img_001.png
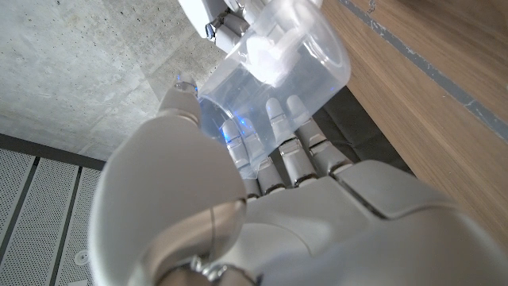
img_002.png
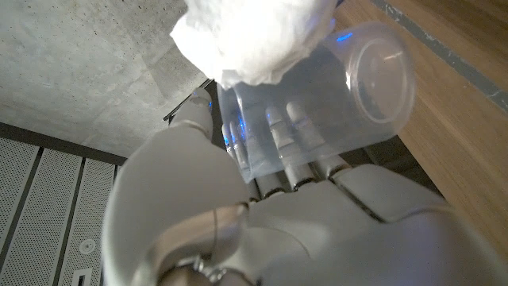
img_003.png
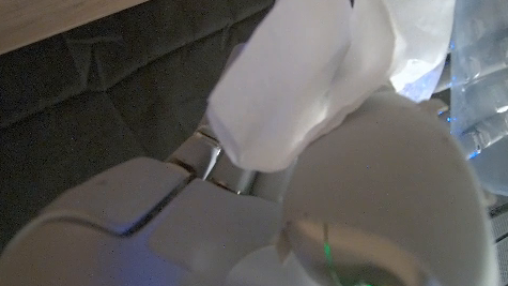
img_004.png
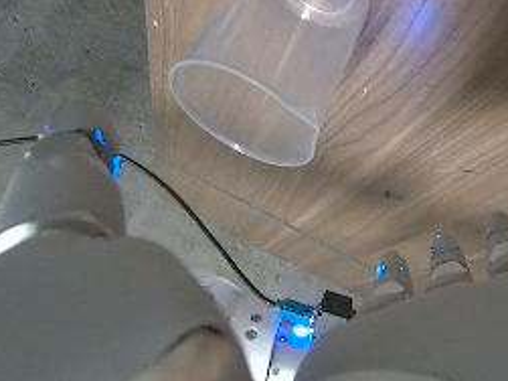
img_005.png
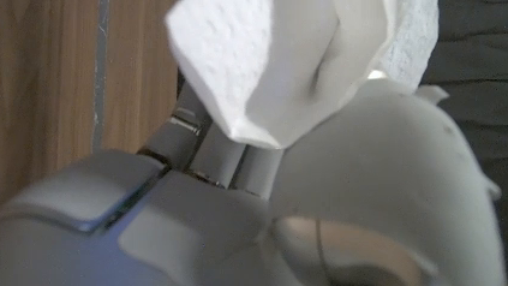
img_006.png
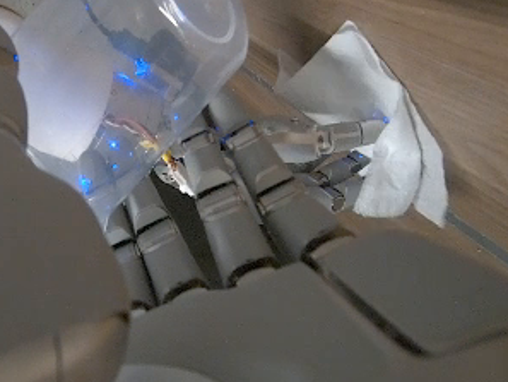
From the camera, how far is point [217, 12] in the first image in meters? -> About 0.21 meters.
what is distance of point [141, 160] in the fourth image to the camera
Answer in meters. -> About 0.90 meters.
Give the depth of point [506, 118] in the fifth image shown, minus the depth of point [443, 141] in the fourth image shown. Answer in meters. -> 0.22 meters.
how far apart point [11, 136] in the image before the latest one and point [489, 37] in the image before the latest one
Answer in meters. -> About 0.80 meters.
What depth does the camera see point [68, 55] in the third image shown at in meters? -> About 0.46 meters.
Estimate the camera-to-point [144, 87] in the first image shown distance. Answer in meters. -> About 0.91 meters.
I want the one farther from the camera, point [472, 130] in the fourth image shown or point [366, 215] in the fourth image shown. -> Point [366, 215] in the fourth image shown.
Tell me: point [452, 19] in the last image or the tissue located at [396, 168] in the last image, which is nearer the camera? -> Point [452, 19] in the last image.
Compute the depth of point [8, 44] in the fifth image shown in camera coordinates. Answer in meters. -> About 0.19 meters.
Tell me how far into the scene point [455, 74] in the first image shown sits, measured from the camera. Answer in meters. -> About 0.20 meters.
